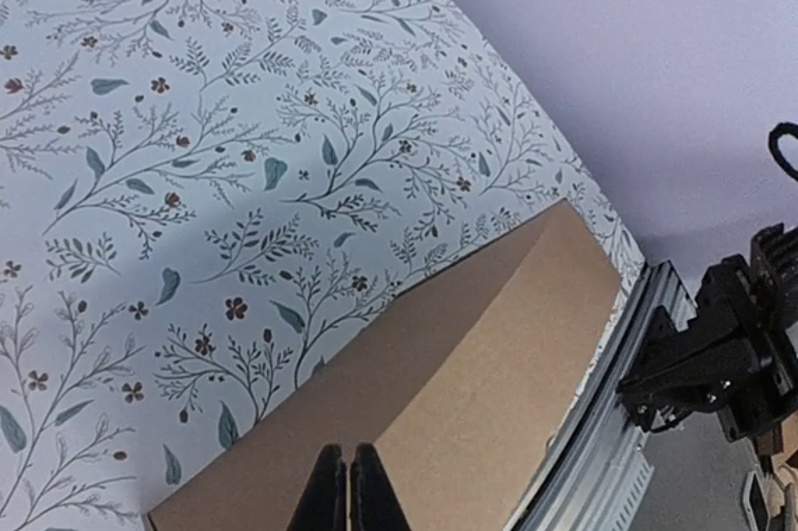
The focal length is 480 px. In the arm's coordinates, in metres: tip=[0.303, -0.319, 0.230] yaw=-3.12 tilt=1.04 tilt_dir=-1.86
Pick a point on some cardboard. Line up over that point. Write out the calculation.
Cardboard: pixel (459, 380)
Going straight down, the gripper lands at: (186, 460)
Error right in the picture: about 0.066 m
Error up in the picture: about 0.031 m
Picture right, in the arm's axes = (cos(yaw), sin(yaw)) = (cos(-3.12), sin(-3.12)) = (-1.000, -0.022)
Picture up, in the arm's axes = (-sin(yaw), cos(yaw)) = (0.022, -1.000)
Move = error right * picture right + error up * picture up = 0.066 * (-1.000, -0.022) + 0.031 * (0.022, -1.000) = (-0.065, -0.032) m
Goal = tip + move = (0.303, -0.319) + (-0.065, -0.032) = (0.238, -0.351) m
Length of the move = sqrt((-0.065)^2 + (-0.032)^2) = 0.072 m
Lined up before the move (within 0.02 m)? 0.072 >= 0.02, so no
